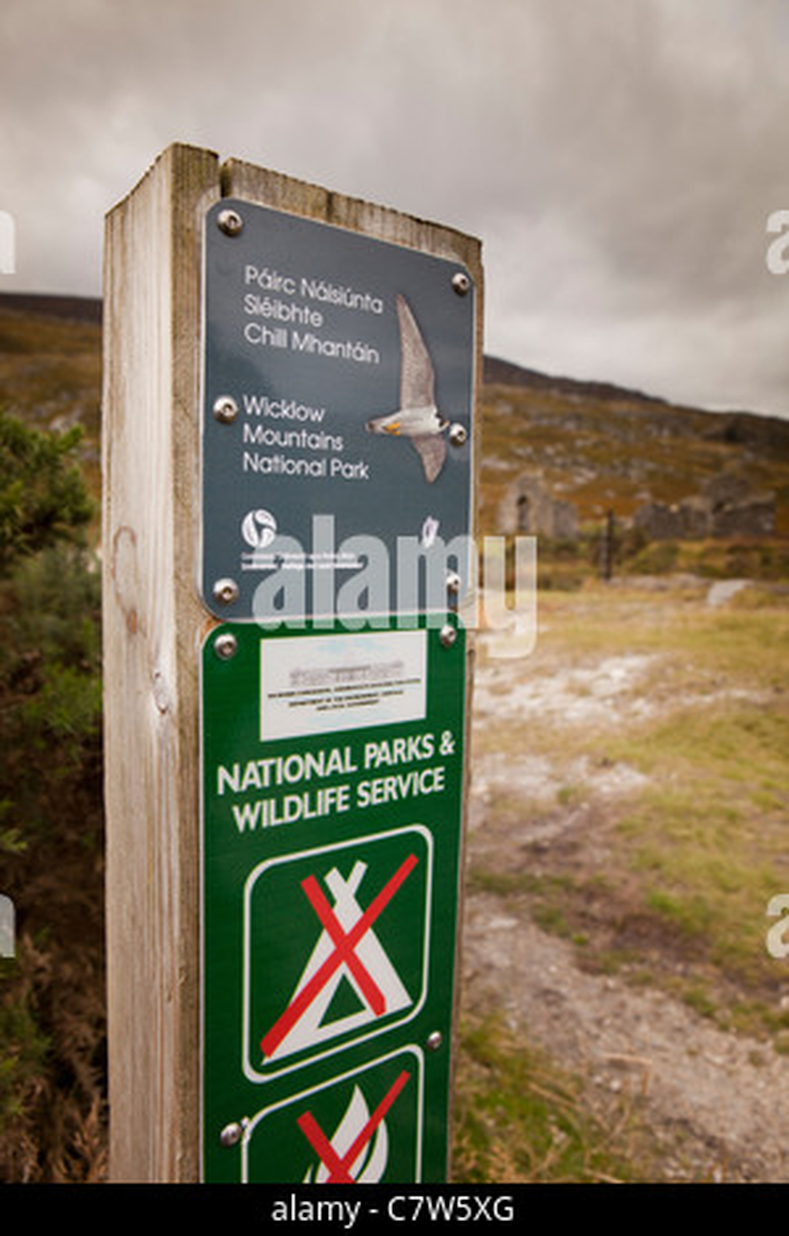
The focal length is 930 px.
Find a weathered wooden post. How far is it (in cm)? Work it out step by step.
Pixel: (285, 674)
Opposite edges: (285, 177), (285, 1179)
Apparent size = 1179 − 177 = 1002 px
Real size ≈ 68.4 cm
Distance = focal length × real size / apparent size = 930 × 68.4 / 1002 = 63.5 cm
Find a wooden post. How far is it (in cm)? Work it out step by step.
Pixel: (167, 635)
Opposite edges: (135, 1179), (206, 153)
Apparent size = √((206 − 135)² + (1179 − 153)²) = 1028 px
Real size ≈ 67.1 cm
Distance = focal length × real size / apparent size = 930 × 67.1 / 1028 = 60.7 cm
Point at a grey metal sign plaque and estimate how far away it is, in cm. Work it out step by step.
Pixel: (332, 422)
Opposite edges: (311, 222), (348, 611)
Apparent size = √((348 − 311)² + (611 − 222)²) = 391 px
Real size ≈ 26.6 cm
Distance = focal length × real size / apparent size = 930 × 26.6 / 391 = 63.3 cm
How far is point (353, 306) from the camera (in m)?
0.64
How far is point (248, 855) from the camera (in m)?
0.63
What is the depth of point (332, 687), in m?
0.66
